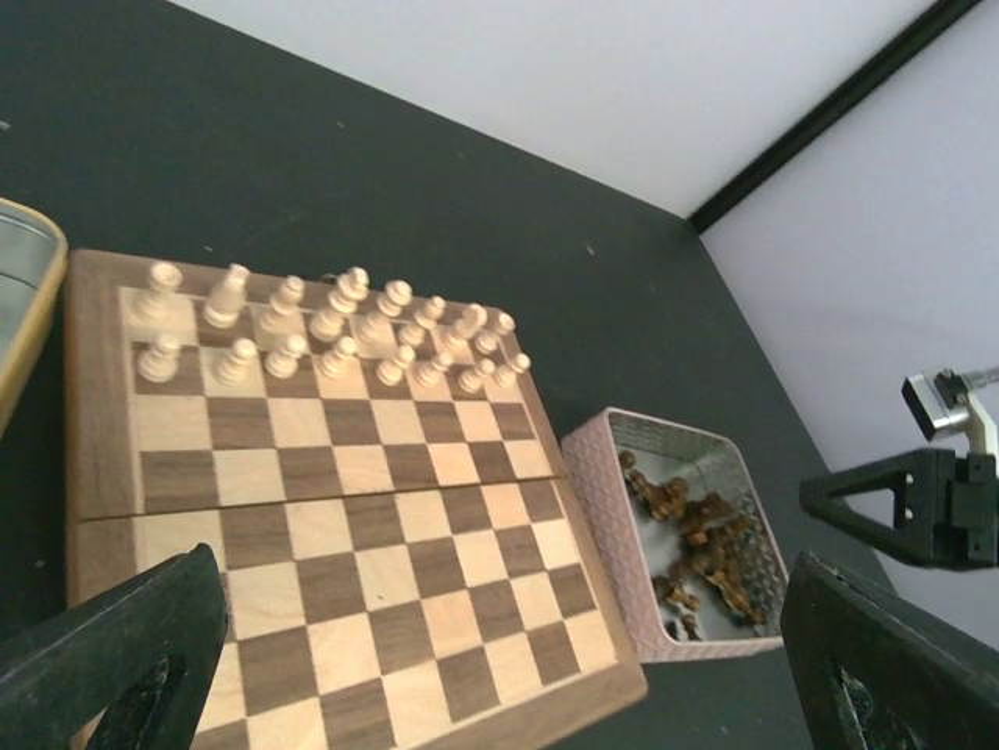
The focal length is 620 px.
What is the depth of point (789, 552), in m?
0.61
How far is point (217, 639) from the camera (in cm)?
9.5
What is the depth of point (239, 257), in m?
0.39
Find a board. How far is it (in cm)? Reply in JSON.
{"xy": [422, 602], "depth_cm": 31.4}
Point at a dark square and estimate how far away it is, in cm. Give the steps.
Pixel: (275, 663)
Endpoints: (269, 635), (283, 705)
Size in the image = √((283 − 269)² + (705 − 635)²) = 71 px
Physical size ≈ 2.9 cm
Distance = focal length × physical size ÷ size in the image = 620 × 2.9 ÷ 71 = 25.3 cm
